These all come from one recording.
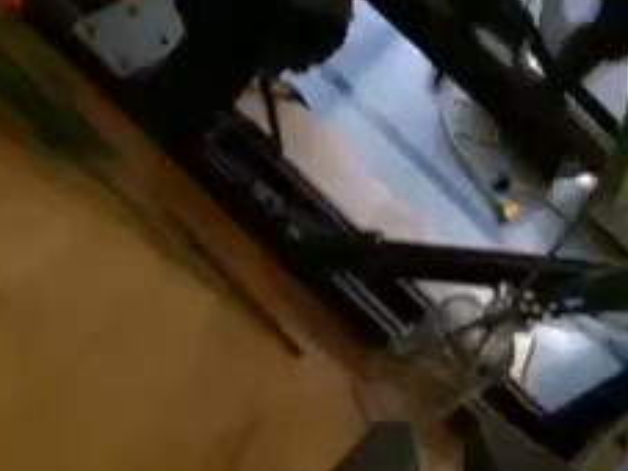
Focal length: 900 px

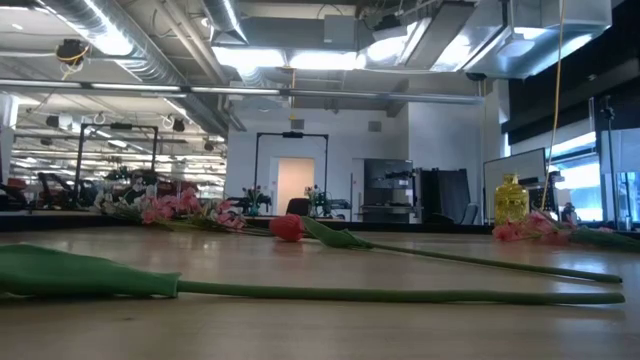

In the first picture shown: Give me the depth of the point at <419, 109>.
Roughly 286.0 centimeters.
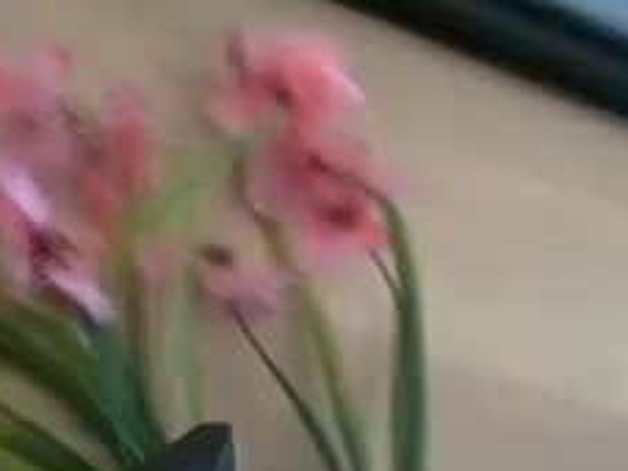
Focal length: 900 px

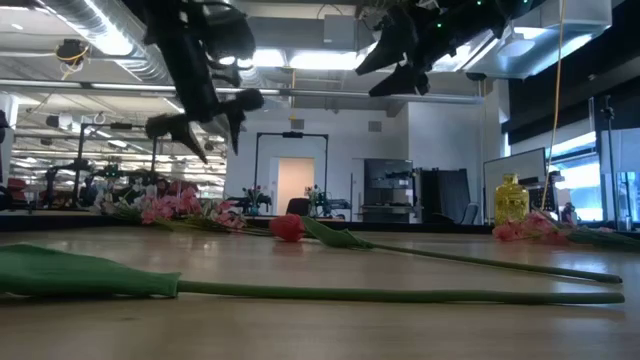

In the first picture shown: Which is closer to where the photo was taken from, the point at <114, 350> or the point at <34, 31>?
The closer one is the point at <114, 350>.
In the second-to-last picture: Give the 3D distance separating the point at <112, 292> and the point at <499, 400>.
About 11.8 centimeters.
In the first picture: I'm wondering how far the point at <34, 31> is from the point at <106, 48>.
4.8 centimeters
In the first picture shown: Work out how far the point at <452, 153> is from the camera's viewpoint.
I'd say 283.0 centimeters.
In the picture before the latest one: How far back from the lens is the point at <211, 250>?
I'd estimate 25.2 centimeters.
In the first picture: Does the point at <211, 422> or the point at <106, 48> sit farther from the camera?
That would be the point at <106, 48>.
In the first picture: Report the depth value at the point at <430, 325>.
Maybe 61.9 centimeters.
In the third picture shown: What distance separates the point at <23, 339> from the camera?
Somewhere near 22.4 centimeters.
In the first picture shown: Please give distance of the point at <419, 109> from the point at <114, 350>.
~244.0 centimeters
